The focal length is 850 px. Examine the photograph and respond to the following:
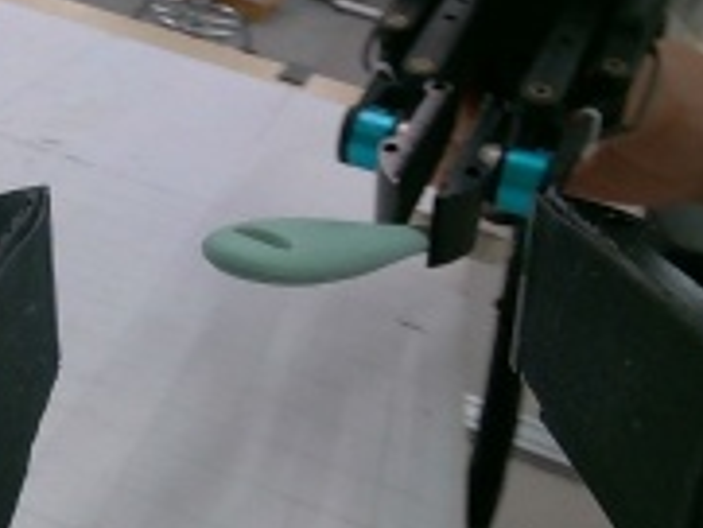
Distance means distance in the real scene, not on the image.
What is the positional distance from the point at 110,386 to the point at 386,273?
0.506 feet

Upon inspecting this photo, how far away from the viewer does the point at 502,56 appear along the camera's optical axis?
0.260 meters

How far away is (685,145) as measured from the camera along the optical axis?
31.9 centimetres

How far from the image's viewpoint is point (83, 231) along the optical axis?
0.340m

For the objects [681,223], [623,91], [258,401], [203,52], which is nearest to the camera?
[623,91]

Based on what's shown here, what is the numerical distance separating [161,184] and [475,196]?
0.744ft

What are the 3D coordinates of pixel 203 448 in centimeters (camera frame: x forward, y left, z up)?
(26.1, 4.6, -5.7)

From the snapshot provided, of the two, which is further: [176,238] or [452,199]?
[176,238]

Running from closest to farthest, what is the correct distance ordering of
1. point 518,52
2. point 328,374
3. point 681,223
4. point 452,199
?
point 452,199
point 518,52
point 328,374
point 681,223

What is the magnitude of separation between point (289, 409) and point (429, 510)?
54mm

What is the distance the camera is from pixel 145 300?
314mm

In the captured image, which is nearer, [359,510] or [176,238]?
[359,510]

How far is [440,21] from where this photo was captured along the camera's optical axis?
9.44 inches

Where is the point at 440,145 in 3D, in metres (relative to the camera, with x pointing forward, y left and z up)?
(0.225, -0.022, 0.031)

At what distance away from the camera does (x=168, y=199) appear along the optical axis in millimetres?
385

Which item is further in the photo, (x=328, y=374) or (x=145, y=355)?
(x=328, y=374)

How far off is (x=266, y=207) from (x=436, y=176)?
19.5cm

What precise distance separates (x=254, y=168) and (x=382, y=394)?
171 millimetres

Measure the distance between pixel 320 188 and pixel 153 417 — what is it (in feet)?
0.677

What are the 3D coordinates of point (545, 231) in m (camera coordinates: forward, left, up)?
(0.104, -0.022, 0.004)

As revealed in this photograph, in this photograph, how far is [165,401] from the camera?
271 millimetres

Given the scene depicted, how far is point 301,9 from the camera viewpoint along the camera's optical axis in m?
3.239

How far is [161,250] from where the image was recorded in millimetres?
347
